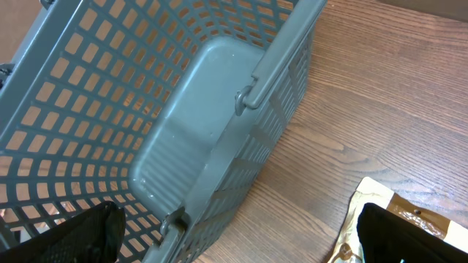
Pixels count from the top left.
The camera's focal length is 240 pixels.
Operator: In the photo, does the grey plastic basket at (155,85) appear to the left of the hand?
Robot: yes
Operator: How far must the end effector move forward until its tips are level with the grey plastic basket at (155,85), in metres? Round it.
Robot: 0.36m
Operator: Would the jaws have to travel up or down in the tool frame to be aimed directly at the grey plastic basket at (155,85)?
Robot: down
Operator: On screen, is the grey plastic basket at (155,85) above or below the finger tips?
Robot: above
